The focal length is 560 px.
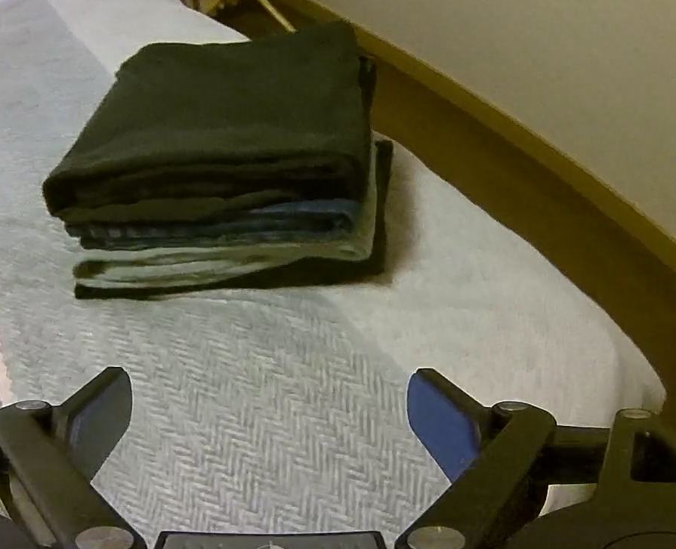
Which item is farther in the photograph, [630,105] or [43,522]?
[630,105]

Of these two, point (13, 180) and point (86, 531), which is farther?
point (13, 180)

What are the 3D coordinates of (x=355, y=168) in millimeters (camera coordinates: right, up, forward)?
(16, 93, 498)

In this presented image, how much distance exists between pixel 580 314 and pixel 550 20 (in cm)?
89.0

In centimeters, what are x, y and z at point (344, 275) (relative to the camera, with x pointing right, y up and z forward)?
(0.6, -0.1, 55.1)

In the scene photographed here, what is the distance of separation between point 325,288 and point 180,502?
238 millimetres

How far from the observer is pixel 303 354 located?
49.7cm

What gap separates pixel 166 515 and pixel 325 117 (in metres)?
0.38

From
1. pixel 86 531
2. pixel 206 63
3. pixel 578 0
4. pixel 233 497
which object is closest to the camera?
pixel 86 531

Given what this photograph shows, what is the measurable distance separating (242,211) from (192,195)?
0.05 metres

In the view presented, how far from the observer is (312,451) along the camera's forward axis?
17.60 inches

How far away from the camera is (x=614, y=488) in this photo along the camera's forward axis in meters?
0.07

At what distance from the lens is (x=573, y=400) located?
19.06 inches

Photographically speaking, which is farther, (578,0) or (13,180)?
(578,0)

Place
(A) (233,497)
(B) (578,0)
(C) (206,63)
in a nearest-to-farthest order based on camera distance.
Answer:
(A) (233,497) → (C) (206,63) → (B) (578,0)

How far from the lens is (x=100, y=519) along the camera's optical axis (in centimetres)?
6.1

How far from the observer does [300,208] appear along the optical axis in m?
0.52

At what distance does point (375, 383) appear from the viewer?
480 mm

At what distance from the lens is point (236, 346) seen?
508 mm

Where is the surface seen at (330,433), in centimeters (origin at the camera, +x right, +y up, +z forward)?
(-0.4, -13.1, 45.6)

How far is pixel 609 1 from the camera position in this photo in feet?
3.18

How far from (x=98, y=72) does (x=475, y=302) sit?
2.389 feet

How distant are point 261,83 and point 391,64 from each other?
52.76 inches
